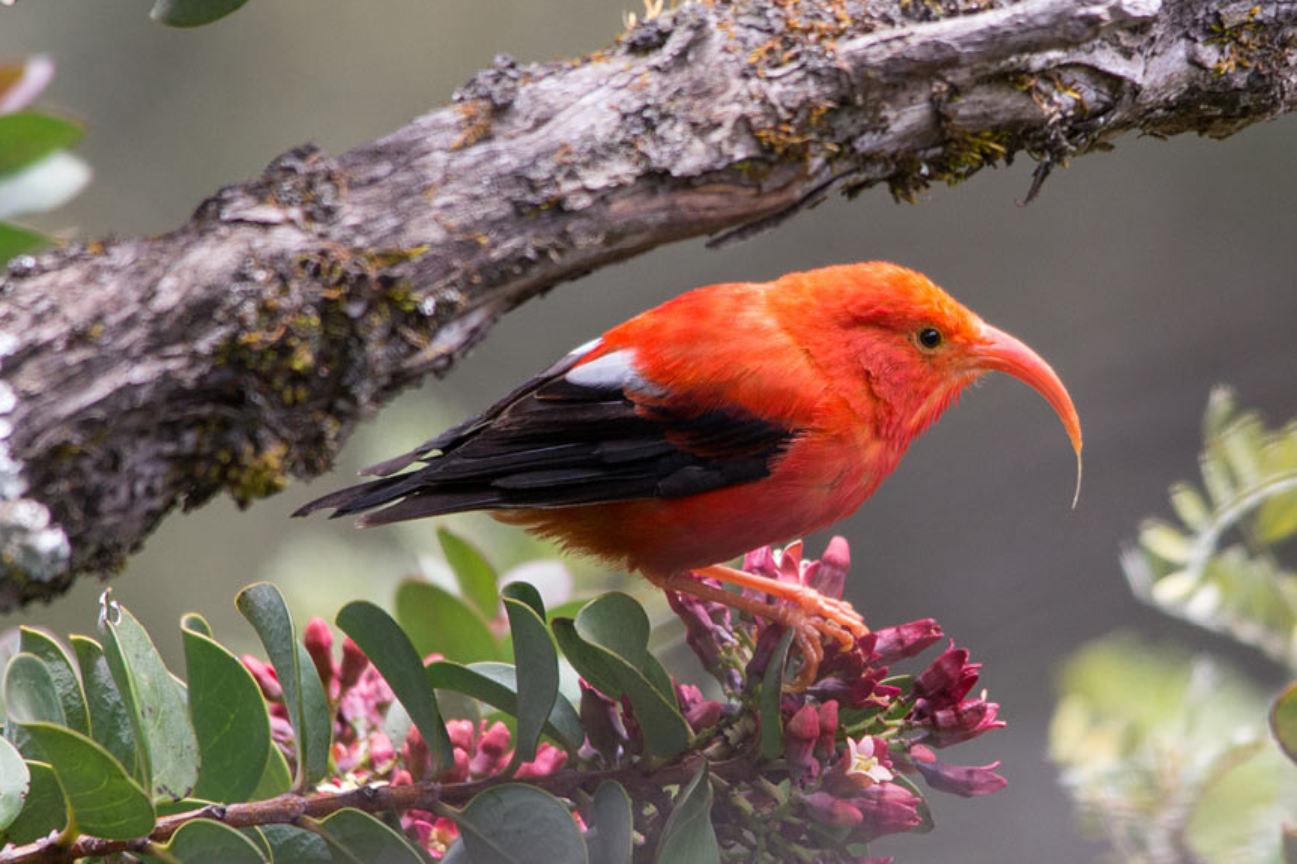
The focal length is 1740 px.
1. Next: overall length of the red bird. Answer in centimetres.
14.5
